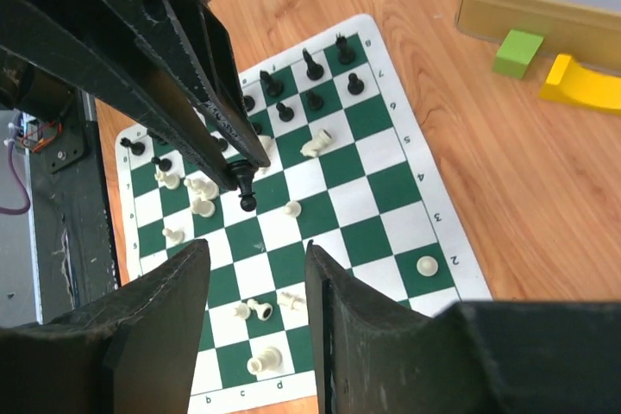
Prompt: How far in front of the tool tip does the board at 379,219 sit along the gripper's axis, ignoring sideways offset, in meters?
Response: 0.116 meters

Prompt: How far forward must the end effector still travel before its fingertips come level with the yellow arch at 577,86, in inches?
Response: 6.5 inches

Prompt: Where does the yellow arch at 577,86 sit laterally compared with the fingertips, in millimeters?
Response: right 236 millimeters

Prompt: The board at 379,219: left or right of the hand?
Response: right

